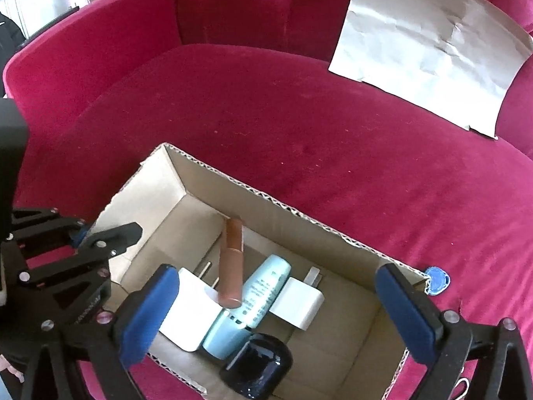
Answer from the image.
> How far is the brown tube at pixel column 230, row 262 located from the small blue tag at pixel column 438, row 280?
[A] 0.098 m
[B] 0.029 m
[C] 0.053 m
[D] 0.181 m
[D] 0.181 m
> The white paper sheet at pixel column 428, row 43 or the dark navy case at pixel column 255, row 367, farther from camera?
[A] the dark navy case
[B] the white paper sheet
[B] the white paper sheet
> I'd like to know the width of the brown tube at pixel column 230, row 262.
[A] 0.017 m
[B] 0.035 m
[A] 0.017 m
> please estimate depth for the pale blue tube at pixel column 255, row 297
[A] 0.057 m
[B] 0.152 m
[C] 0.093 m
[B] 0.152 m
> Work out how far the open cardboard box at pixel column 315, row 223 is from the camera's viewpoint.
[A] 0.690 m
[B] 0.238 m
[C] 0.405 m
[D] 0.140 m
[D] 0.140 m
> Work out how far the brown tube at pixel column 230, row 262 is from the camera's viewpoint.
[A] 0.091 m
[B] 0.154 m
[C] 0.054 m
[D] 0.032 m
[B] 0.154 m
